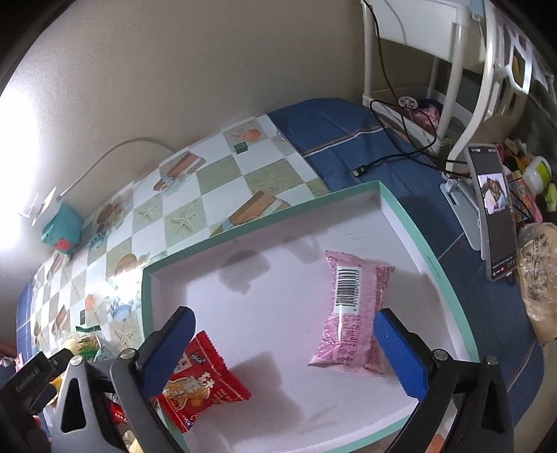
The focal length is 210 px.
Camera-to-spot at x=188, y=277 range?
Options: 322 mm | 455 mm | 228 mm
228 mm
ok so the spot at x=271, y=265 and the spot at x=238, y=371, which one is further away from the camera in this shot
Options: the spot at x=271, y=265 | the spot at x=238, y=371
the spot at x=271, y=265
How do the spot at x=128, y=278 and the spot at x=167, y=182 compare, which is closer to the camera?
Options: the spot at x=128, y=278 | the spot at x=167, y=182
the spot at x=128, y=278
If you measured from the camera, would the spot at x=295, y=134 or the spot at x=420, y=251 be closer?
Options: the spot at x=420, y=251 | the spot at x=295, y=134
the spot at x=420, y=251
